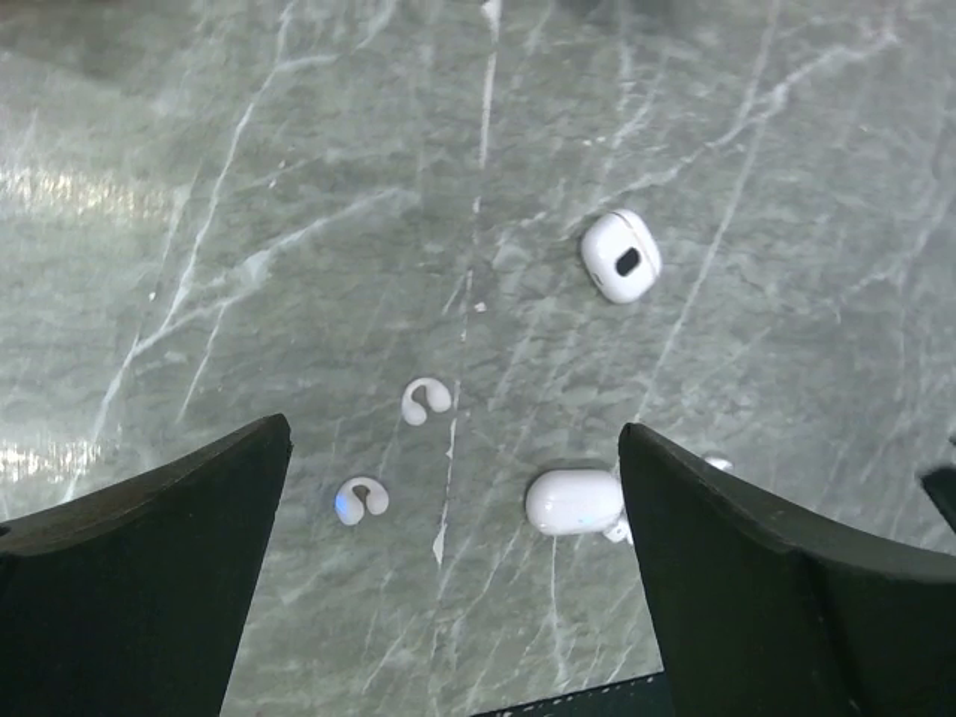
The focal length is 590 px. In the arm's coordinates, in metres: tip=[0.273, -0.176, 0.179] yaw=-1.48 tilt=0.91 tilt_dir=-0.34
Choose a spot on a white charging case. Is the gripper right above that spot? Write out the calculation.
White charging case: pixel (619, 250)
Where the gripper would land: (311, 370)
Gap right in the image ≈ 0.171 m
Gap up in the image ≈ 0.068 m
Image right, in the arm's axes = (cos(yaw), sin(yaw)) = (cos(-1.48), sin(-1.48)) = (0.091, -0.996)
Image up, in the arm's axes = (-sin(yaw), cos(yaw)) = (0.996, 0.091)
Move = gap right × image right + gap up × image up = 0.171 × (0.091, -0.996) + 0.068 × (0.996, 0.091) = (0.083, -0.164) m
New position = tip + move = (0.273, -0.176) + (0.083, -0.164) = (0.356, -0.340) m
Length of the move = √(0.083² + (-0.164)²) = 0.184 m
Lined up (within 0.02 m)? 0.184 ≥ 0.02, so no
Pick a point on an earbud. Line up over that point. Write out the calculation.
Earbud: pixel (350, 508)
Where the gripper would land: (311, 370)
Gap right in the image ≈ 0.017 m
Gap up in the image ≈ -0.073 m
Image right, in the arm's axes = (cos(yaw), sin(yaw)) = (cos(-1.48), sin(-1.48)) = (0.091, -0.996)
Image up, in the arm's axes = (-sin(yaw), cos(yaw)) = (0.996, 0.091)
Move = gap right × image right + gap up × image up = 0.017 × (0.091, -0.996) + (-0.073) × (0.996, 0.091) = (-0.071, -0.024) m
New position = tip + move = (0.273, -0.176) + (-0.071, -0.024) = (0.202, -0.200) m
Length of the move = √((-0.071)² + (-0.024)²) = 0.075 m
Lined up before the move (within 0.02 m)? 0.075 ≥ 0.02, so no
